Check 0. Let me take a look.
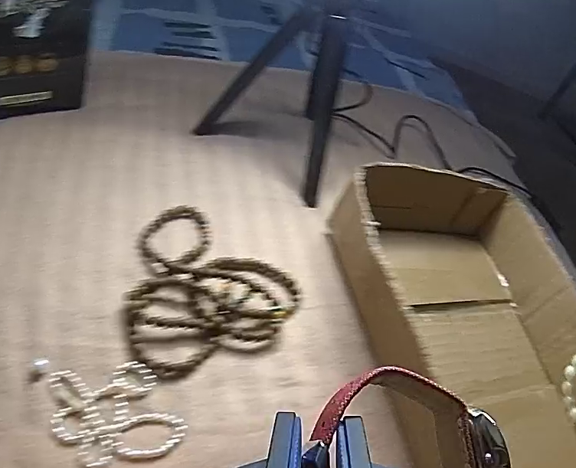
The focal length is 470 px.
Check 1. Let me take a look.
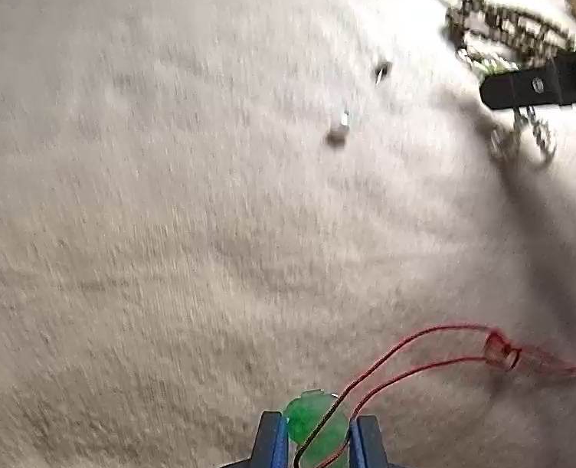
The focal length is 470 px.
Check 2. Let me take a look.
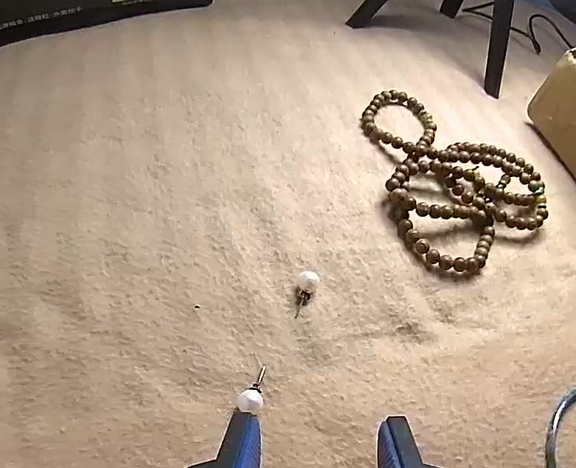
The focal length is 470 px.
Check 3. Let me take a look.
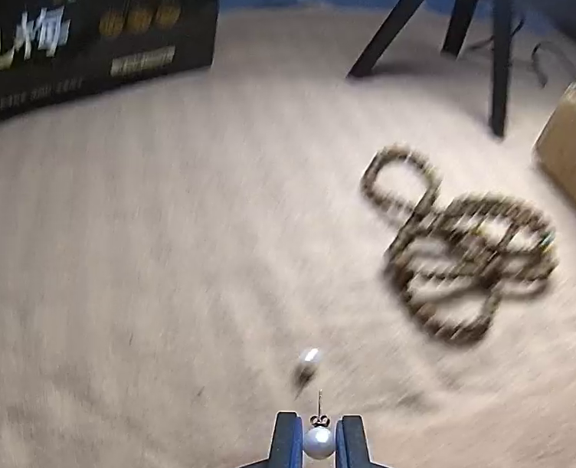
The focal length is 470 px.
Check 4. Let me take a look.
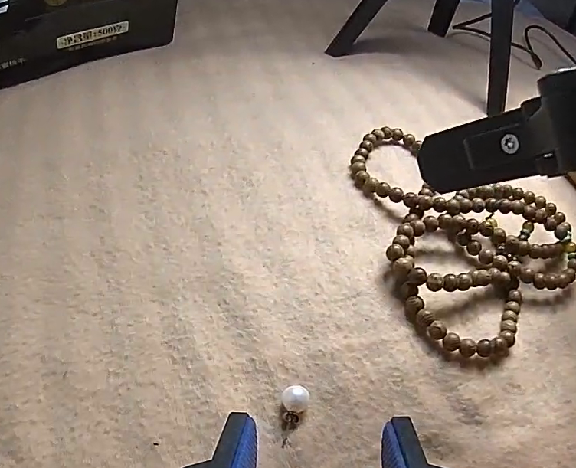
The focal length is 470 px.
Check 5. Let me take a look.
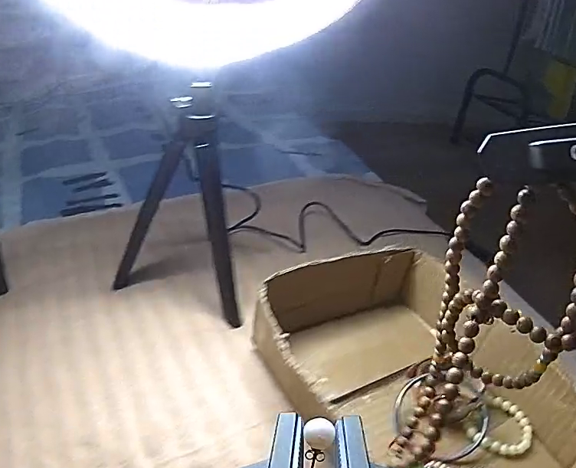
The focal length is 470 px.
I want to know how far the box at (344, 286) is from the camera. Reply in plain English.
That's 400 millimetres.

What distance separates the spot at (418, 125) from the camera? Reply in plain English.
The camera is 2125 millimetres from the spot at (418, 125).

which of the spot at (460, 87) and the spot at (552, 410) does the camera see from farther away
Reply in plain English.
Probably the spot at (460, 87).

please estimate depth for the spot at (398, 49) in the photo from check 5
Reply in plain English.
Looks like 1877 millimetres.

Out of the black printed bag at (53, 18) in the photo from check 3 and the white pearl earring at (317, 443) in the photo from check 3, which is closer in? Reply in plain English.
Looks like the white pearl earring.

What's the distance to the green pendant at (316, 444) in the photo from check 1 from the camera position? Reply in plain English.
Its depth is about 117 millimetres.

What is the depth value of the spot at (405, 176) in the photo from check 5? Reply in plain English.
Roughly 1598 millimetres from the viewpoint.

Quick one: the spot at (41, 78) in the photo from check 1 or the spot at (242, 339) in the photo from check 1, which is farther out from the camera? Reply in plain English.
It would be the spot at (41, 78) in the photo from check 1.

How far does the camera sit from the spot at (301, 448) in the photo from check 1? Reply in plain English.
Somewhere near 117 millimetres.

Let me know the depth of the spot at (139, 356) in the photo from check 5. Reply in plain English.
The camera is 354 millimetres from the spot at (139, 356) in the photo from check 5.

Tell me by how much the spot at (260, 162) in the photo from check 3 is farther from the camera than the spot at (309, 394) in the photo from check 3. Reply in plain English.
It's 94 millimetres farther away.

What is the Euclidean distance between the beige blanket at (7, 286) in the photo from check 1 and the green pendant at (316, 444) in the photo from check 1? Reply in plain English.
They're about 115 millimetres apart.

